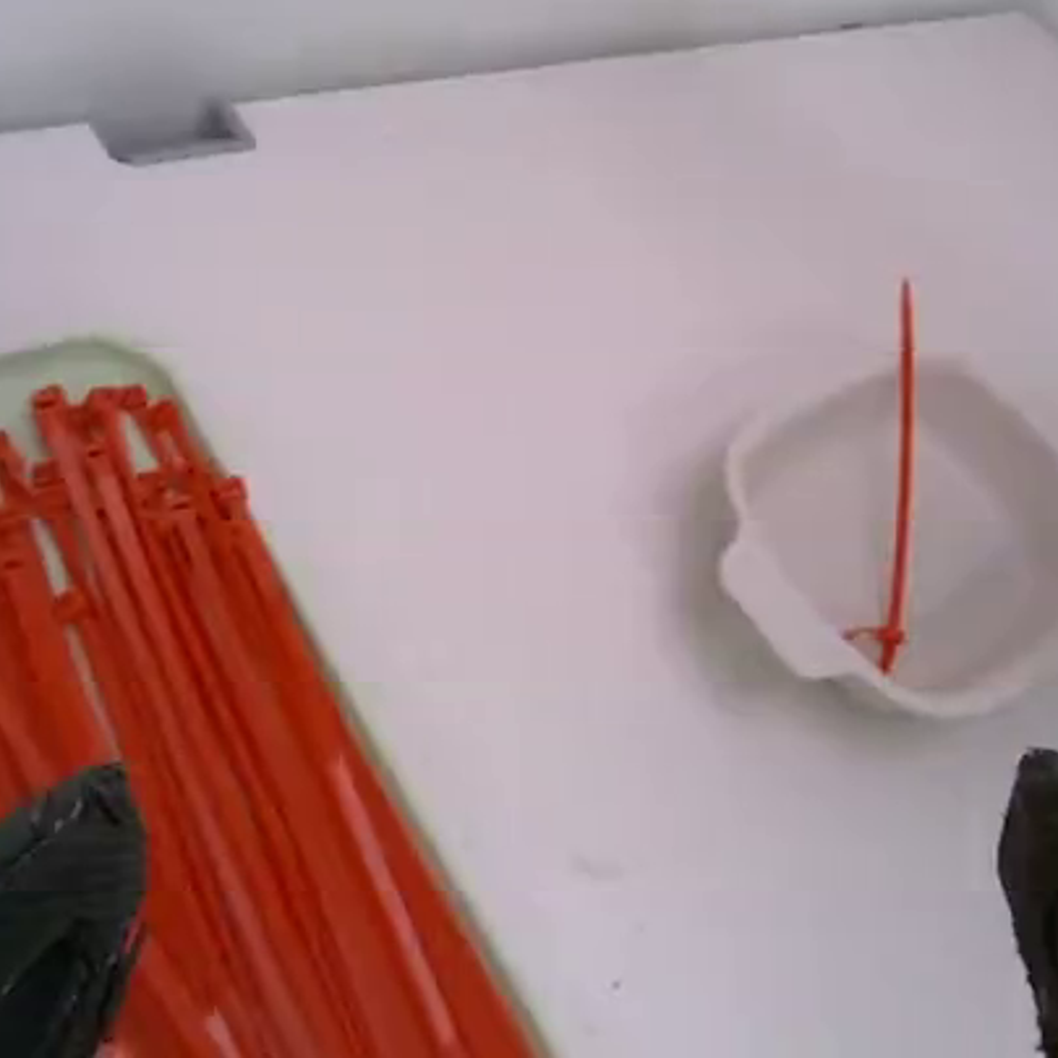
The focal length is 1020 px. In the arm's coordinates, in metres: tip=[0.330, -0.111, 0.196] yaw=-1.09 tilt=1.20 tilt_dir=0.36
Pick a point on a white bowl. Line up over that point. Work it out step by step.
White bowl: pixel (1020, 461)
Where the gripper would land: below the image
Offset right in the image: about 0.289 m
Offset up in the image: about 0.279 m
Image right, in the arm's axes = (cos(yaw), sin(yaw)) = (cos(-1.09), sin(-1.09)) = (0.462, -0.887)
Image up, in the arm's axes = (-sin(yaw), cos(yaw)) = (0.887, 0.462)
Move = offset right * image right + offset up * image up = 0.289 * (0.462, -0.887) + 0.279 * (0.887, 0.462) = (0.381, -0.127) m
New position = tip + move = (0.330, -0.111) + (0.381, -0.127) = (0.711, -0.238) m
Length of the move = sqrt(0.381^2 + (-0.127)^2) = 0.402 m
Lined up to begin with (within 0.02 m)? 0.402 >= 0.02, so no
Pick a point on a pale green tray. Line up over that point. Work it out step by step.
Pale green tray: pixel (105, 364)
Where the gripper would land: below the image
Offset right in the image: about -0.114 m
Offset up in the image: about 0.232 m
Image right, in the arm's axes = (cos(yaw), sin(yaw)) = (cos(-1.09), sin(-1.09)) = (0.462, -0.887)
Image up, in the arm's axes = (-sin(yaw), cos(yaw)) = (0.887, 0.462)
Move = offset right * image right + offset up * image up = -0.114 * (0.462, -0.887) + 0.232 * (0.887, 0.462) = (0.153, 0.208) m
New position = tip + move = (0.330, -0.111) + (0.153, 0.208) = (0.483, 0.097) m
Length of the move = sqrt(0.153^2 + 0.208^2) = 0.258 m
Lined up to begin with (within 0.02 m)? 0.258 >= 0.02, so no
